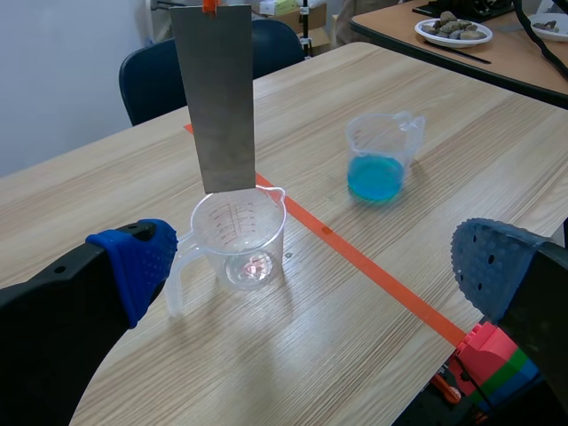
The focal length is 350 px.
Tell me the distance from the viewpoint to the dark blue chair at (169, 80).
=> That's 70.2 cm.
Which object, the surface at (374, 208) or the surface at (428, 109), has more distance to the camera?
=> The surface at (428, 109).
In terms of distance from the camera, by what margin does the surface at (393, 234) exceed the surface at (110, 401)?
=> Estimated 12.4 cm.
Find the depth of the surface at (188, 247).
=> That's 32.4 cm.
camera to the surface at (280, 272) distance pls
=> Maybe 39.3 cm.
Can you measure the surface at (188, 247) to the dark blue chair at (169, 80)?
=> That's roughly 50.8 cm.
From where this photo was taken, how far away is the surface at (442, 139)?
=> That's 56.6 cm.
